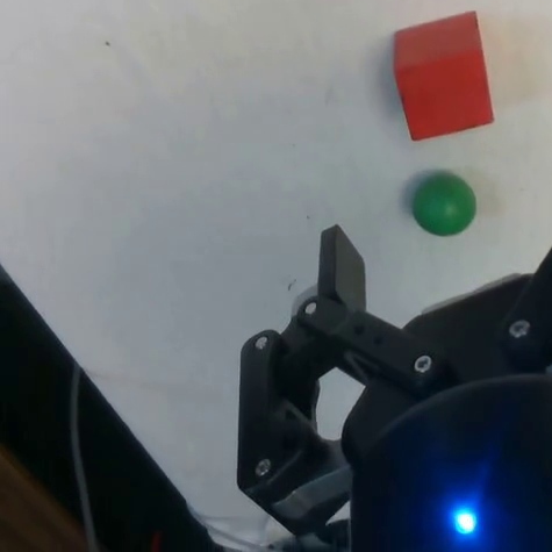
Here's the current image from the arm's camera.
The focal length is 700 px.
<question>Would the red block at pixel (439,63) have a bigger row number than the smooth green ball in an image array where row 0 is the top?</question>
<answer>no</answer>
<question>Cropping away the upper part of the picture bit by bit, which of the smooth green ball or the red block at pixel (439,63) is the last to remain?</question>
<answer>the smooth green ball</answer>
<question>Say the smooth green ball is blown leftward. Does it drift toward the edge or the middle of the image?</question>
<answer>the middle</answer>
